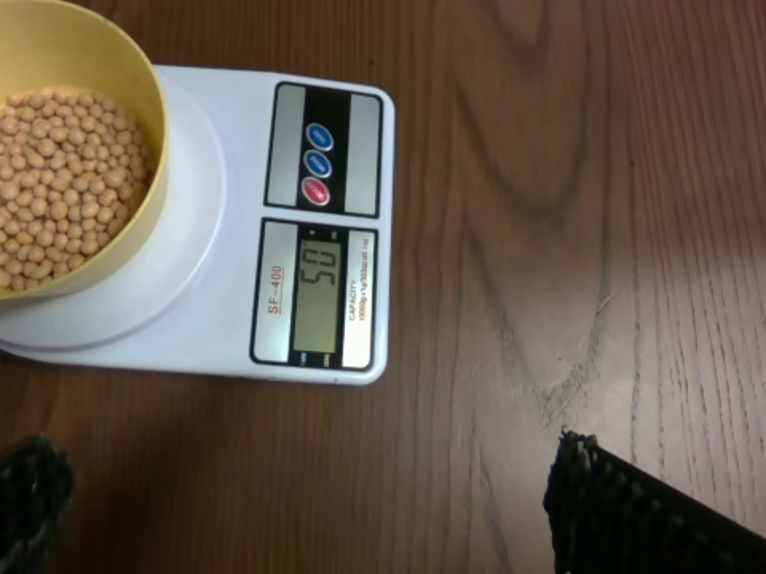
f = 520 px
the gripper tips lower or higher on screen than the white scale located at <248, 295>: lower
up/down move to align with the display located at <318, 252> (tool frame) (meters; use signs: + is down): 0.02
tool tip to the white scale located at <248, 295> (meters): 0.15
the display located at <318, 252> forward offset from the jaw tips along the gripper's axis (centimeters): 16
